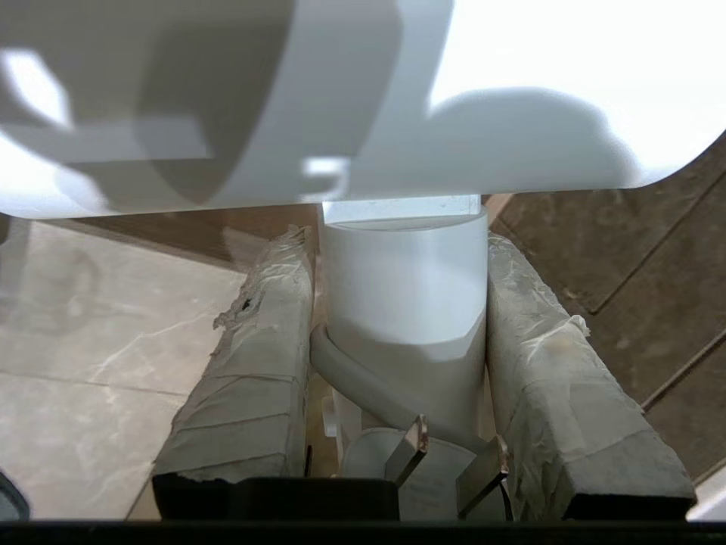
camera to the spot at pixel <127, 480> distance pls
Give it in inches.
29.8 inches
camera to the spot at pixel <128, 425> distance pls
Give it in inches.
26.8 inches
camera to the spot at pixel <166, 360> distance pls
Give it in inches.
24.8 inches
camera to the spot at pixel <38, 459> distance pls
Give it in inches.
26.3 inches
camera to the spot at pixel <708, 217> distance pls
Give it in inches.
9.9 inches
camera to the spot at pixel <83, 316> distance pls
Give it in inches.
21.7 inches
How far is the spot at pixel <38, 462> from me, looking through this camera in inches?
26.3 inches
